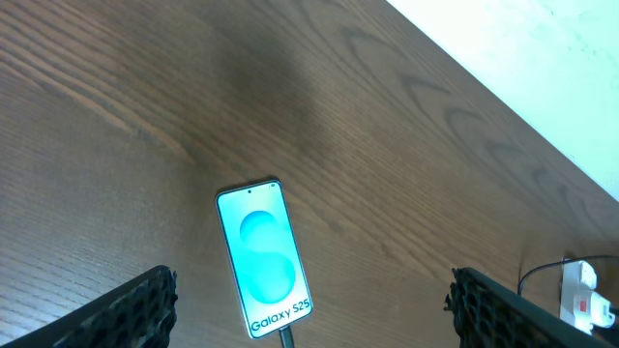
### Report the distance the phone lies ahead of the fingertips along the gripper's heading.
6.9 inches

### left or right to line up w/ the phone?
Left

